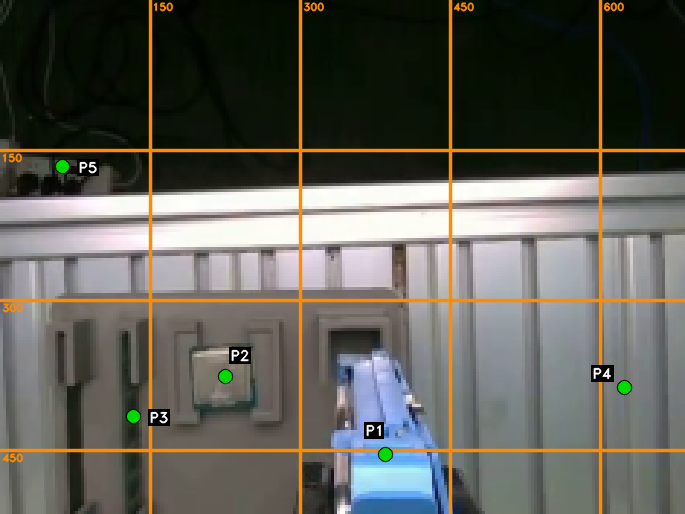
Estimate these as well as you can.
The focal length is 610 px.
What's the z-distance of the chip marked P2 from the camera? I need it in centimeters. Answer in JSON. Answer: {"result_cm": 34.8}
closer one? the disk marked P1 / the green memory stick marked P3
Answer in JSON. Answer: {"result": "disk"}
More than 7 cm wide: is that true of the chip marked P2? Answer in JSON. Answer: {"result": false}
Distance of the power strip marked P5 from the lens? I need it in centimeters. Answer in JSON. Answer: {"result_cm": 114.9}
